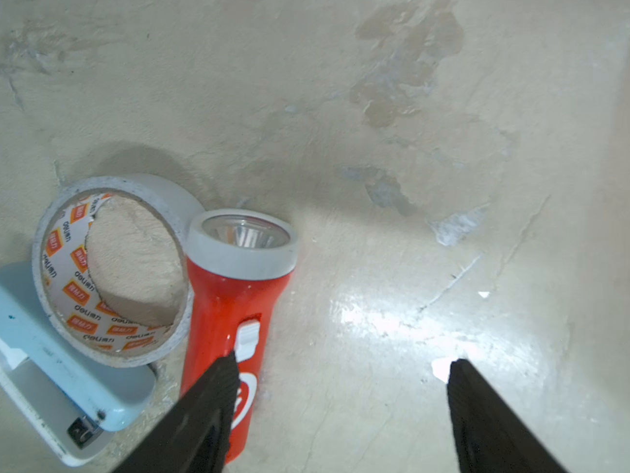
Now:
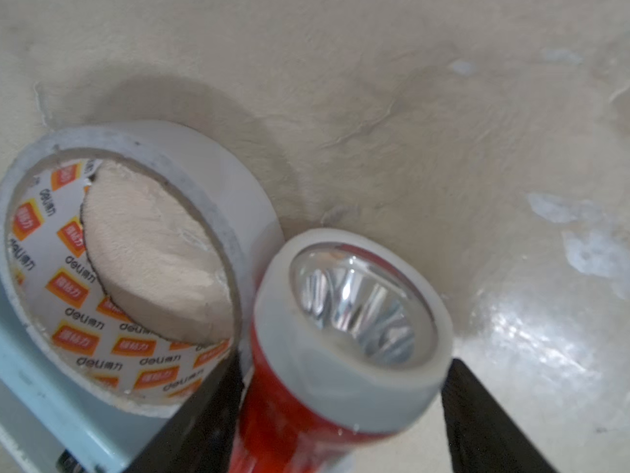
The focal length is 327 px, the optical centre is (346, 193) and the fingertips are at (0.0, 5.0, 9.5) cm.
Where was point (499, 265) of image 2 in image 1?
[337, 213]
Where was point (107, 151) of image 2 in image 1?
[107, 188]
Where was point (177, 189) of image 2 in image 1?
[146, 203]
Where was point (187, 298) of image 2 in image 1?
[158, 285]
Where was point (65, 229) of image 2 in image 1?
[75, 252]
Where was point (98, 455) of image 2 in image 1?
[99, 401]
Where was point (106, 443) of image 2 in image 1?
[104, 391]
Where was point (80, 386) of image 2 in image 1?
[85, 355]
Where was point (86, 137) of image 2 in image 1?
[95, 182]
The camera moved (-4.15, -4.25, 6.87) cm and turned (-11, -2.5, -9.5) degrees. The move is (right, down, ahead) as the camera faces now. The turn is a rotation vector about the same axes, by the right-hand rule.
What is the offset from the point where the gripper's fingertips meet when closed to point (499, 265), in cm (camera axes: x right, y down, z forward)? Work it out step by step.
Same point in image 1: (337, 213)
Lens distortion: small
With the camera's turn undone = (337, 213) rotated by (11, 2.5, 9.5) degrees = (353, 150)
Disparity in x = 353 - 499 = -146 px
Pixels from centre = 353 - 346 = 7 px
Depth = (focal length · move right - pixels from centre · move ahead) / disparity = (327 · (-4.15) - 7 · 6.87) / (-146) = (-1357.05 - 48.09) / (-146) = -1405.14 / (-146) = 9.6 cm
Right of the camera = (x - centre x) · depth / focal length = (499 - 346) · 9.6 / 327 = 4.5 cm
Down from the camera = (y - centre y) · depth / focal length = (265 - 193) · 9.6 / 327 = 2.1 cm
From the fingertips = (right, down, depth) - fingertips = (4.5, 2.1, 9.6) - (0.0, 5.0, 9.5) = (4.5, -2.9, 0.1) cm
Would the fingertips close on that exact spot? no
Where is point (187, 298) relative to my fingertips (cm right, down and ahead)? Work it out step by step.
Same point in image 1: (158, 285)
Lens distortion: small
With the camera's turn undone = (158, 285) rotated by (11, 2.5, 9.5) degrees = (174, 190)
Disparity in y = 190 - 298 = -108 px
Pixels from centre = 190 - 193 = -3 px
Depth = (focal length · move down - pixels from centre · move ahead) / disparity = (327 · (-4.25) - (-3) · 6.87) / (-108) = (-1389.75 - (-20.61)) / (-108) = -1369.14 / (-108) = 12.7 cm
Right of the camera ≈ -6.2 cm
Down from the camera ≈ 3.8 cm
From the fingertips = (right, down, depth) - fingertips = (-6.2, 3.8, 12.7) - (0.0, 5.0, 9.5) = (-6.2, -1.2, 3.2) cm
Would the fingertips close on that exact spot? no
